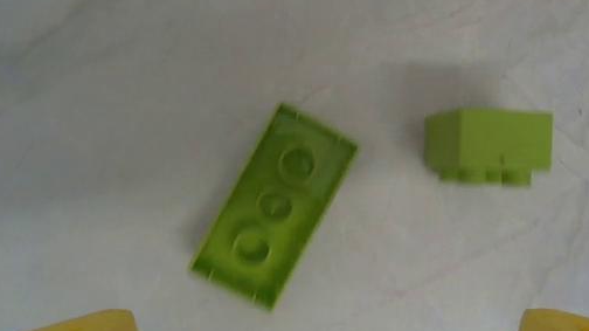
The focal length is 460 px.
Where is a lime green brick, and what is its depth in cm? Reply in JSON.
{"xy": [477, 146], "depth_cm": 14.2}
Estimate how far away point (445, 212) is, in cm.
17.3
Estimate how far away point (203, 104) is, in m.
0.162
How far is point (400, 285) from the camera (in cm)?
17.1
